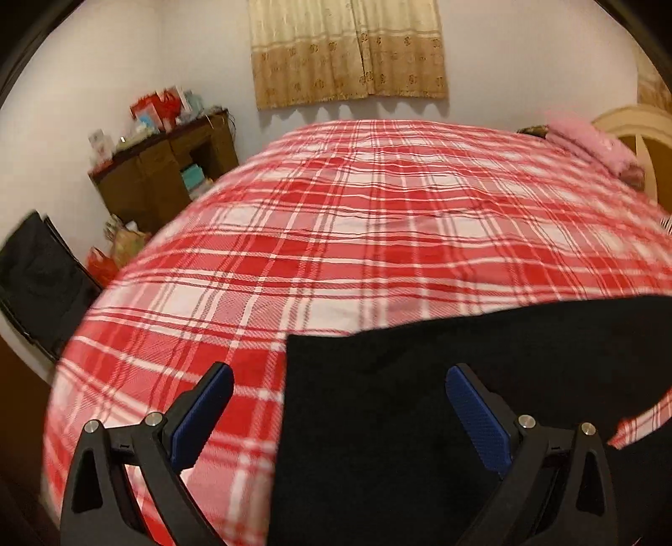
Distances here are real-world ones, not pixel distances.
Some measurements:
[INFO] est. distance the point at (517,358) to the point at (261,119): 245.5 centimeters
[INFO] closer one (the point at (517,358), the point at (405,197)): The point at (517,358)
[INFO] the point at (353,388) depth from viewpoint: 17.1 centimeters
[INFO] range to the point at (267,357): 20.0 centimeters
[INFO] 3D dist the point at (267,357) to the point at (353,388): 7.5 centimeters
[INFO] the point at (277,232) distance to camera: 33.1 centimeters
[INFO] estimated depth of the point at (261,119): 186.9 centimeters
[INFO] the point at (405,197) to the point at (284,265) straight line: 23.8 centimeters
